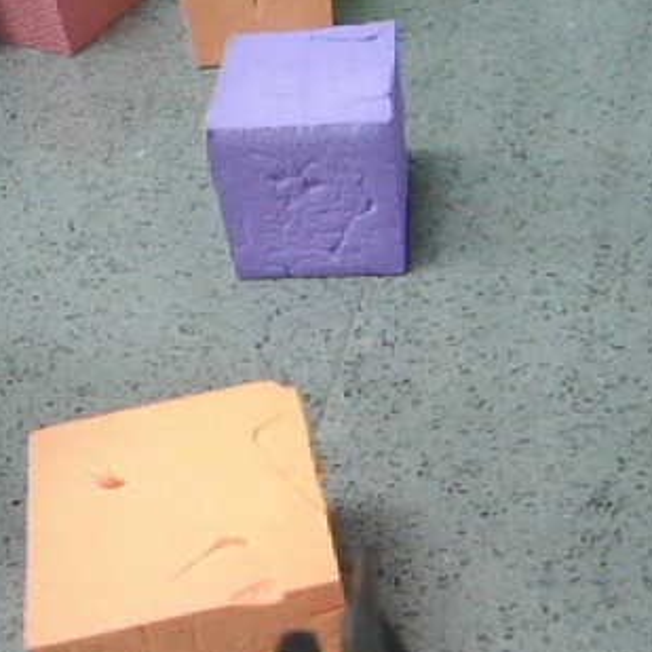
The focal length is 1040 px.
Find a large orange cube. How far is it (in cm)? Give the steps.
Pixel: (180, 526)
Endpoints: (26, 612), (333, 544)
Apparent size = sqrt((333 - 26)**2 + (612 - 544)**2) = 314 px
Real size ~ 6.3 cm
Distance from the camera = focal length * real size / apparent size = 1040 * 6.3 / 314 = 20.9 cm
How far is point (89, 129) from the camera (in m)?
0.440
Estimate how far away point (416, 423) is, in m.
0.308
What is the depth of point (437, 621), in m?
0.263
